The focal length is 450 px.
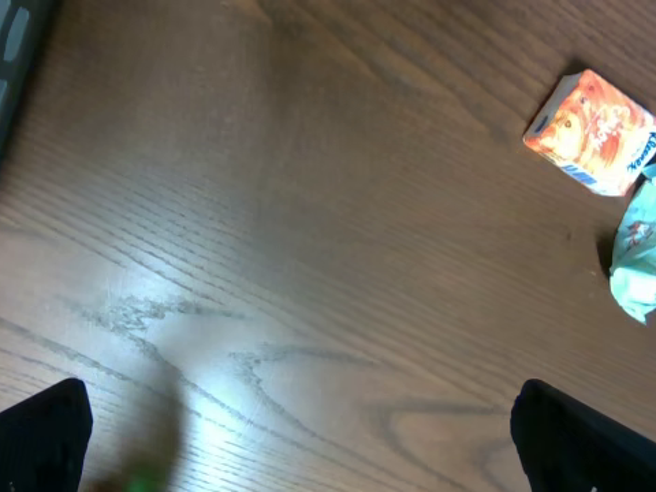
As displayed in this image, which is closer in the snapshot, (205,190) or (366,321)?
(205,190)

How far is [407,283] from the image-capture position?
0.32m

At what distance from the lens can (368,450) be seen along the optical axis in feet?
1.15

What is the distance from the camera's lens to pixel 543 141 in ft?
0.96

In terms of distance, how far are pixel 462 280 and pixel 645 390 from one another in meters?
0.20

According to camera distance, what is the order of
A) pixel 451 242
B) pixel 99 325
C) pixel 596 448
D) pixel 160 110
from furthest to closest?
1. pixel 451 242
2. pixel 99 325
3. pixel 160 110
4. pixel 596 448

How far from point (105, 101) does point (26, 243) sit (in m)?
0.10

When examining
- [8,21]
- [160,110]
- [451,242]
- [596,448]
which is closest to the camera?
[596,448]

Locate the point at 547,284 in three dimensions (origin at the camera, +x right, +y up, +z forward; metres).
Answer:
(0.165, -0.029, 0.344)

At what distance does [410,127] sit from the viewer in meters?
0.30

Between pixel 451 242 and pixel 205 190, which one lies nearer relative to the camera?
pixel 205 190

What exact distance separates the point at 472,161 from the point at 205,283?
20.0cm

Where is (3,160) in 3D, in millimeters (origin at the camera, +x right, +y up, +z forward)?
(-198, 52, 257)

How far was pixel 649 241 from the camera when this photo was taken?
32.5 centimetres

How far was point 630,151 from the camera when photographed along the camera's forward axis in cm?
29.6

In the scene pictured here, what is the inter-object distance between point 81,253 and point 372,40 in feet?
0.76

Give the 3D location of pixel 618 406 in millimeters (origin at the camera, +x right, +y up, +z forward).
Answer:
(242, -134, 383)

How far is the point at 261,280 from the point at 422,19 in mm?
199

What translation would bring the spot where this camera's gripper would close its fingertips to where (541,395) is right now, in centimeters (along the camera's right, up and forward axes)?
(4.8, 0.5, -0.7)

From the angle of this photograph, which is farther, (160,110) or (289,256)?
(289,256)

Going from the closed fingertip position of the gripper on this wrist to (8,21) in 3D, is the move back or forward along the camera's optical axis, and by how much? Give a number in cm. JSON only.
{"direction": "forward", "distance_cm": 9.6}

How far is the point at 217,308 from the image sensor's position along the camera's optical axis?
302mm

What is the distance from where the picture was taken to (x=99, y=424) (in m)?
0.30

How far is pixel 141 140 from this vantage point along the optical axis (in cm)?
26.9

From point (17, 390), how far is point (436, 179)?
322mm

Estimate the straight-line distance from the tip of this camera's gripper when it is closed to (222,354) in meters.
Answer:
0.23

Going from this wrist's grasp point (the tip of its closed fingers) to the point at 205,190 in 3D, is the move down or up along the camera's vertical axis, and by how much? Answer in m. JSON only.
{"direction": "up", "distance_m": 0.070}
